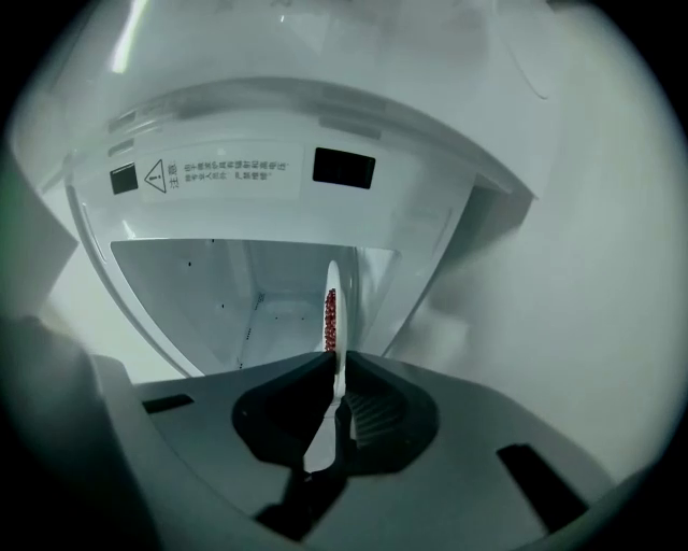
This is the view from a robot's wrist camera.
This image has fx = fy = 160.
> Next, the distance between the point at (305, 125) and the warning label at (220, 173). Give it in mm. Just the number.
36
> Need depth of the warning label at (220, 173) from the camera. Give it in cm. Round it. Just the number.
5
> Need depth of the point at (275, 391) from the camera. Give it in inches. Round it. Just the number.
2
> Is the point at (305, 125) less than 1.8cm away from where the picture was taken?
no
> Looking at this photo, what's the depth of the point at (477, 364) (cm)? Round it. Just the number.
7
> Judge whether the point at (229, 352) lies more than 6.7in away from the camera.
yes
